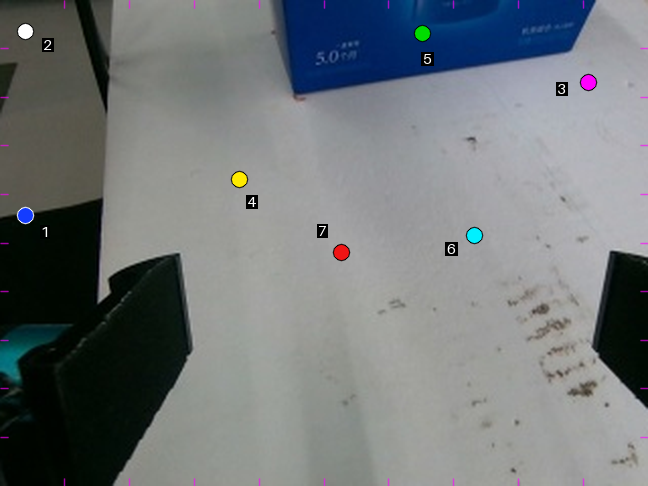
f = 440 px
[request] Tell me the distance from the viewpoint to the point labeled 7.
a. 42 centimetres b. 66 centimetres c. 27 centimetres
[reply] c.
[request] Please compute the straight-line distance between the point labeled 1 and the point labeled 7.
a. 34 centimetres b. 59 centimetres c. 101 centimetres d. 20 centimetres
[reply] a.
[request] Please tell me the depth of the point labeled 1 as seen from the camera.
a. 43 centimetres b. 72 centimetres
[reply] a.
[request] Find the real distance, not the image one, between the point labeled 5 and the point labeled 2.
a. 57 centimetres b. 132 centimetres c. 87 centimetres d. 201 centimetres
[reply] d.
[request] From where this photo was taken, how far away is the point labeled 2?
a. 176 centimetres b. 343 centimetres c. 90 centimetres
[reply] a.
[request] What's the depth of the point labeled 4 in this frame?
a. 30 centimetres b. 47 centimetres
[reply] a.
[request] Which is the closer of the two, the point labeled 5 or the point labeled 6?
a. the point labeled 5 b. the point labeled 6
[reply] b.
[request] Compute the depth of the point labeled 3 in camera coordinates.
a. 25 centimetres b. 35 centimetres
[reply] b.
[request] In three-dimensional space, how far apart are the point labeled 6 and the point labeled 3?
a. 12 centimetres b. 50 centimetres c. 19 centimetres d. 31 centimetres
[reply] c.
